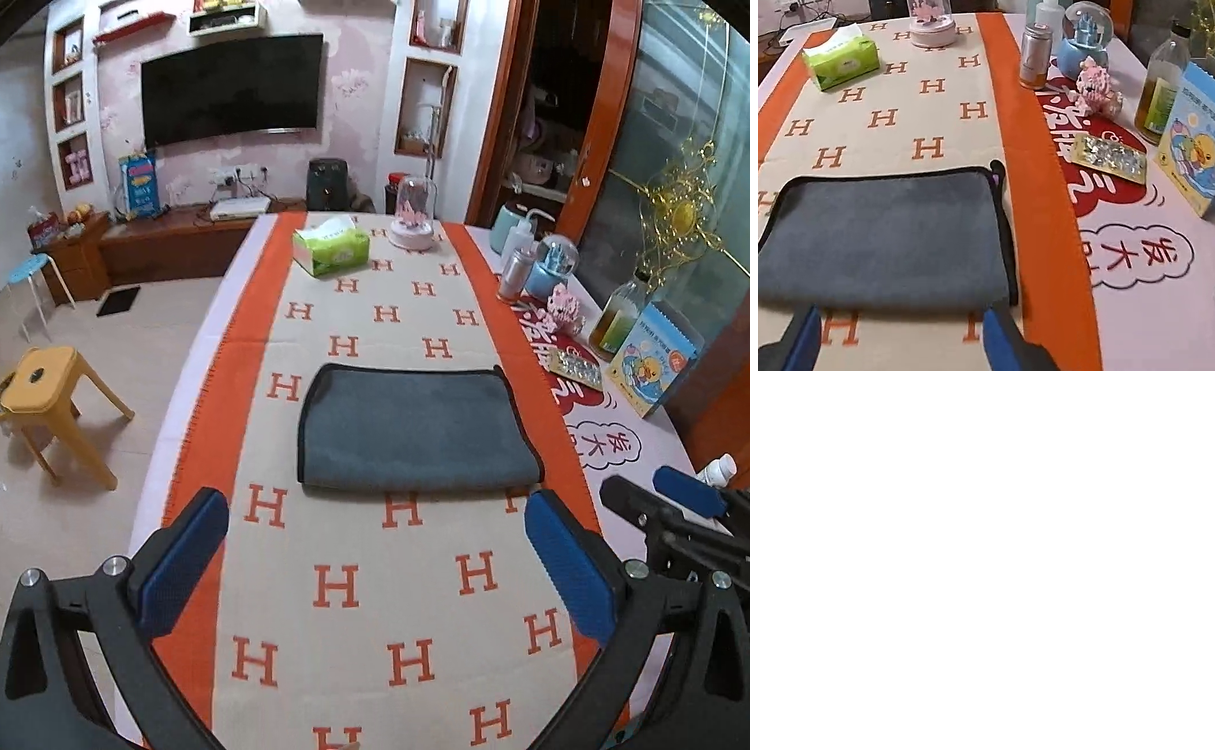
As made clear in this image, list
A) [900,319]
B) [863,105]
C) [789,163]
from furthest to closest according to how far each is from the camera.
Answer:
[863,105] → [789,163] → [900,319]

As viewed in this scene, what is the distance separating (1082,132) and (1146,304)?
288 mm

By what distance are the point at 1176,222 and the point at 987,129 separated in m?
0.31

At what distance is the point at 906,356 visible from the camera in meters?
0.30

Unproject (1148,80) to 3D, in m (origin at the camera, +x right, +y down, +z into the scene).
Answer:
(0.259, -0.164, 0.500)

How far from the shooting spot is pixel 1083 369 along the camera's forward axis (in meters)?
0.30

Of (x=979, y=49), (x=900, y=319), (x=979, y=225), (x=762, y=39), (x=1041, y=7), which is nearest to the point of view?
(x=900, y=319)

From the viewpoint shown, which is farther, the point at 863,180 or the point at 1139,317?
the point at 863,180

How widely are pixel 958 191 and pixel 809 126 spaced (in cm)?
30.8

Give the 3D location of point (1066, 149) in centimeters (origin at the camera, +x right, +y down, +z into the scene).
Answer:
(12.0, -5.4, 52.1)

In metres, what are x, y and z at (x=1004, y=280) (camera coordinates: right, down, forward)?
(0.020, 0.092, 0.339)

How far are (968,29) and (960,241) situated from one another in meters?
0.62

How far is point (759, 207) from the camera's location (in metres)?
0.42

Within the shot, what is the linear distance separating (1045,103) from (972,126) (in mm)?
145

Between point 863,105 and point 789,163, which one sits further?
point 863,105

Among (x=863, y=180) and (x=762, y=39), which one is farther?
(x=762, y=39)

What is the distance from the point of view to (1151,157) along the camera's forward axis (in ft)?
1.71

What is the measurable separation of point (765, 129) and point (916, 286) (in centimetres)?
43.8

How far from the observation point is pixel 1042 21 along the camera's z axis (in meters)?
0.69

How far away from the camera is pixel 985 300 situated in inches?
12.98

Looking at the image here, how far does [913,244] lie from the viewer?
386 millimetres

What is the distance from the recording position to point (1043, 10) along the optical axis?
0.67 metres

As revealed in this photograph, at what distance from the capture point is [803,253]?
14.13 inches
